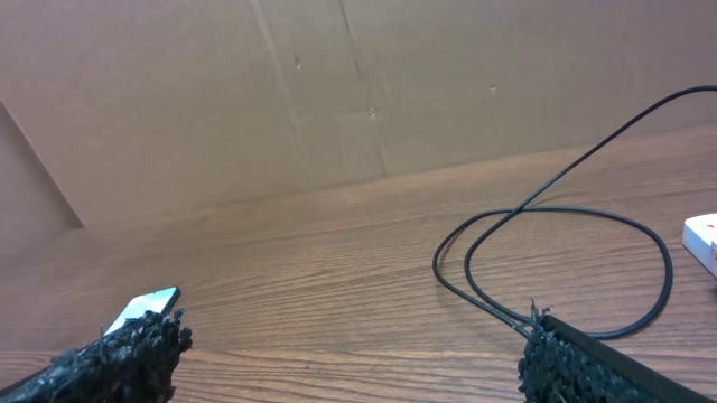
[INFO] the white adapter distance (gripper tips): 35.1 cm
